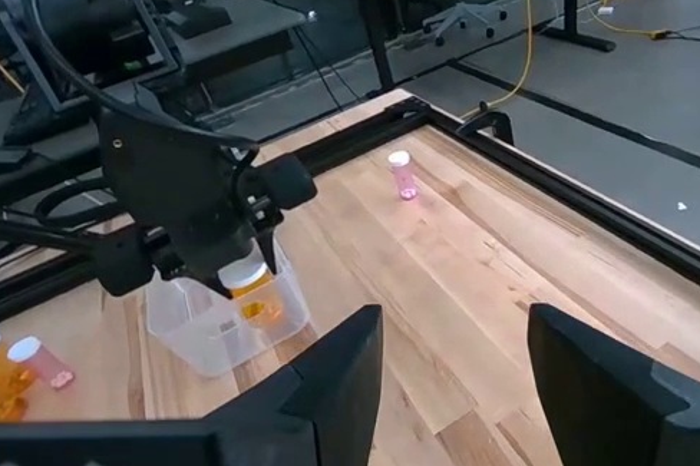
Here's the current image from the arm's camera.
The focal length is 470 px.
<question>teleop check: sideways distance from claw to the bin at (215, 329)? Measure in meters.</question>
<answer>left 0.203 m</answer>
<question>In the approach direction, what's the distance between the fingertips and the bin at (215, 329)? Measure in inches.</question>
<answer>approximately 11.2 in</answer>
